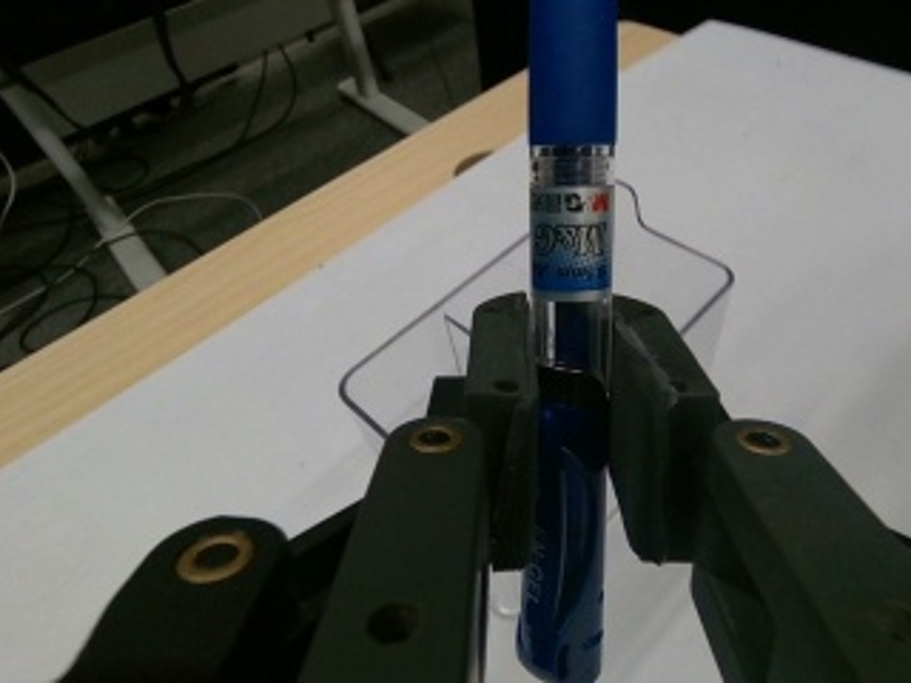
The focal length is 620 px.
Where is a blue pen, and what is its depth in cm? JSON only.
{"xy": [548, 627], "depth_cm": 10.0}
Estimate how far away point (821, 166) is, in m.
0.38
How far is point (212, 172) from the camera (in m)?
1.59
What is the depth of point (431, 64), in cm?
185.2
